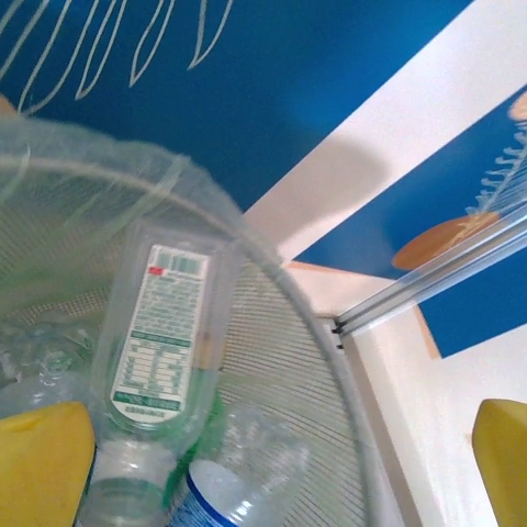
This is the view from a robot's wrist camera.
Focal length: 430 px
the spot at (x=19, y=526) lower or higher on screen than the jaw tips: lower
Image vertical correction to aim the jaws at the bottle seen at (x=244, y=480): down
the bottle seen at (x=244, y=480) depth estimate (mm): 236
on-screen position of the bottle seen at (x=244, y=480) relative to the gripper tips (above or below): below
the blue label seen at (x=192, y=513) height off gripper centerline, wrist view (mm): down 137
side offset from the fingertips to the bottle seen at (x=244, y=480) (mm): left 19
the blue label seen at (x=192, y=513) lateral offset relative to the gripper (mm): left 44
